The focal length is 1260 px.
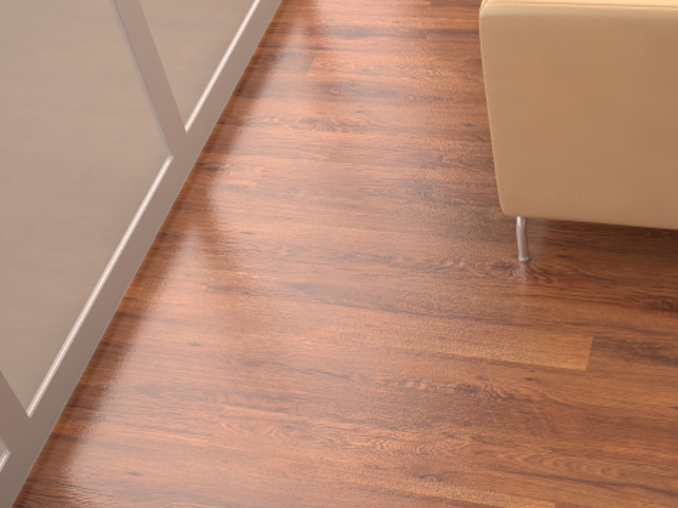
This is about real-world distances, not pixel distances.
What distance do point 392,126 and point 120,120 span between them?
2.70ft

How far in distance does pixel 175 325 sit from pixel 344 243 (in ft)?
1.64

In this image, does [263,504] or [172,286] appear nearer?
[263,504]

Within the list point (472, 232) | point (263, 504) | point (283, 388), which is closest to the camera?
point (263, 504)

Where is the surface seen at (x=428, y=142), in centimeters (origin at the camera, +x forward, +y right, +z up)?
(361, 26, 32)

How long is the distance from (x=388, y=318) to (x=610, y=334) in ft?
1.81

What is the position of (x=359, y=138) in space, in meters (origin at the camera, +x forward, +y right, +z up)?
(3.68, 0.06, 0.34)

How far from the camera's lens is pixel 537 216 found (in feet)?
10.2

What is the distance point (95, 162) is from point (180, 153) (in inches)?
18.0

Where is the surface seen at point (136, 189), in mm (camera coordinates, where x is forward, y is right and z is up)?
(3411, -545, 173)

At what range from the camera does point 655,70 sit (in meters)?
2.66

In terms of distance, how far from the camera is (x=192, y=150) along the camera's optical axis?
369 centimetres

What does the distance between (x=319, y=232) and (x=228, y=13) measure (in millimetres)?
831

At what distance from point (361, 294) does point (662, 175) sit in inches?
32.8

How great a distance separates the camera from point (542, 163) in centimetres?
295

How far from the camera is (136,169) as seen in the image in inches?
134

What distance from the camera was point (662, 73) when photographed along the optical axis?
105 inches

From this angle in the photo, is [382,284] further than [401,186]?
No

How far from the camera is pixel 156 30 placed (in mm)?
3436

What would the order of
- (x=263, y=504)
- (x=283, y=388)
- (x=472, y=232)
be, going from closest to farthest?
1. (x=263, y=504)
2. (x=283, y=388)
3. (x=472, y=232)

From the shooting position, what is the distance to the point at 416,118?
370 centimetres

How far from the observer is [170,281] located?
11.2 feet
